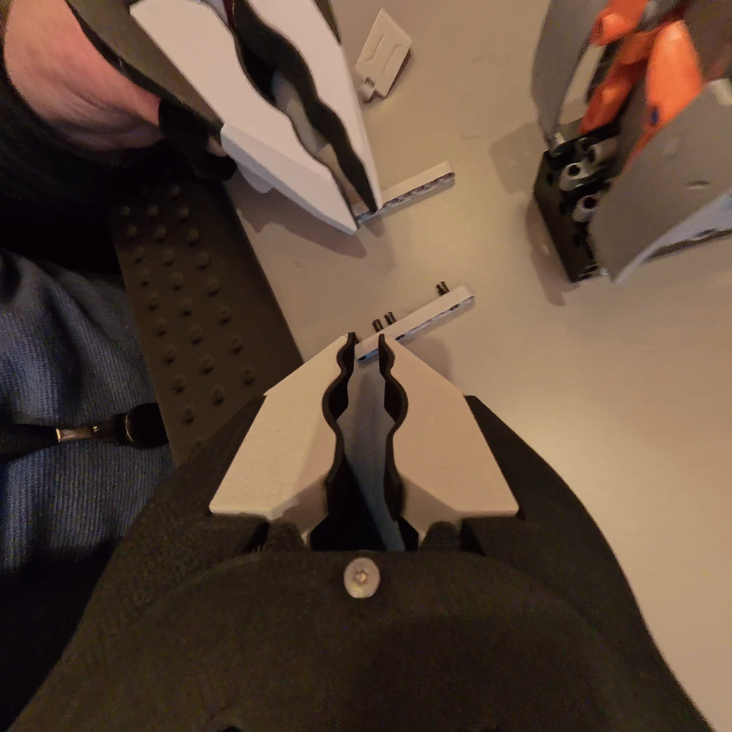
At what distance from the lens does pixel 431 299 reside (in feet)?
0.56

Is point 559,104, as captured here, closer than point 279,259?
Yes

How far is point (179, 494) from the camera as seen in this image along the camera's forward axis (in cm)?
6.6

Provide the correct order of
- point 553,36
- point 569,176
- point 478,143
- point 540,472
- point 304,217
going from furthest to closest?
point 304,217
point 478,143
point 569,176
point 553,36
point 540,472

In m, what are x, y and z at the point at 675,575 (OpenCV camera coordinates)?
(0.121, 0.082, 0.120)

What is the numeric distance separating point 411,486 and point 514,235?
14.9 cm

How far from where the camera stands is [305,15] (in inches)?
4.92

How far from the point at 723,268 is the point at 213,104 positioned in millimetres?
218

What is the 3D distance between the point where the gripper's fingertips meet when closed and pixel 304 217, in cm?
11.0

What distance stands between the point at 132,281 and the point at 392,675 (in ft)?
0.87

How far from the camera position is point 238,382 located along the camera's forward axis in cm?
17.7

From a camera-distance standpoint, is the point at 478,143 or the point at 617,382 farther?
the point at 478,143

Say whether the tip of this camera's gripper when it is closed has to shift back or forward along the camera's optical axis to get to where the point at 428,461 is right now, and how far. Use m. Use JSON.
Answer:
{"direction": "back", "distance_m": 0.079}

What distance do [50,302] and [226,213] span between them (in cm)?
13.0

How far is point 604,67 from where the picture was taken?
0.11 m

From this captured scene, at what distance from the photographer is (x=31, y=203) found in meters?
0.21

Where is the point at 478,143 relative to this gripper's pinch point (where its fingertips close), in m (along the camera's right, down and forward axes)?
(0.064, -0.112, 0.023)

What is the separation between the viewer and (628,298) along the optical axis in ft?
0.46

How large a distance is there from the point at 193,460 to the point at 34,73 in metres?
0.21

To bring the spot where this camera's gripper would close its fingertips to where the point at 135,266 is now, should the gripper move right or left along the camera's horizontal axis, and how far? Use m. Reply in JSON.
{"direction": "left", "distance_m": 0.166}

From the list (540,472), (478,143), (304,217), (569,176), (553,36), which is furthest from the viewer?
(304,217)

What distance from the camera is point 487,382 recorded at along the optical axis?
154 millimetres

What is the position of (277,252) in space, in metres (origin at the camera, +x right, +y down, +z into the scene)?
(-0.060, -0.077, 0.209)

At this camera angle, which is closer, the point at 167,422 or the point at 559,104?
the point at 559,104

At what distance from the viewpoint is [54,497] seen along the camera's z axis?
0.17 m

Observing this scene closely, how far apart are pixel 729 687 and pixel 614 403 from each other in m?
0.10

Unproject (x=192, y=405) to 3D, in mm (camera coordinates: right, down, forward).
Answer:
(-104, 24, 185)
